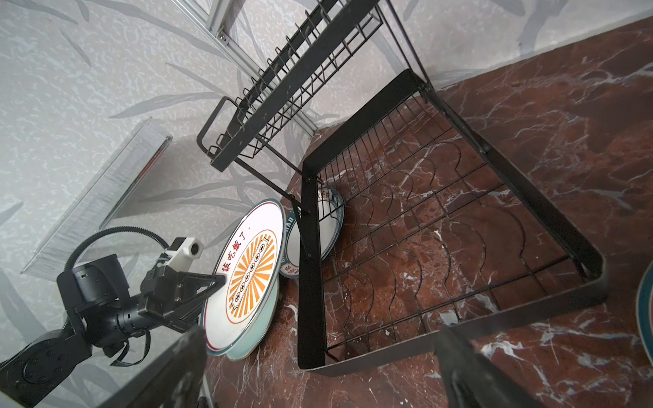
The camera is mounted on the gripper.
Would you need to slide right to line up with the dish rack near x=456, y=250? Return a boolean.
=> True
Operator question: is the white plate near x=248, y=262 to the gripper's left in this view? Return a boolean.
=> True
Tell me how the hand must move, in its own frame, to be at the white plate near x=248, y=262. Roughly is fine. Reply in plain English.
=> You'd move 108 millimeters to the left, 139 millimeters down and 210 millimeters forward.
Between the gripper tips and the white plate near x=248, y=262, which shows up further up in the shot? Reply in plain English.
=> In the shot, the white plate near x=248, y=262 appears further up.
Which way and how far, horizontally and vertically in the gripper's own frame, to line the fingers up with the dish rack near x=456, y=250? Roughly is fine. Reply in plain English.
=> The alignment correction needed for the dish rack near x=456, y=250 in the gripper frame is 167 millimeters to the right and 83 millimeters down.
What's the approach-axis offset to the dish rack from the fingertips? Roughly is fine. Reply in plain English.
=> 167 millimeters from the fingertips.
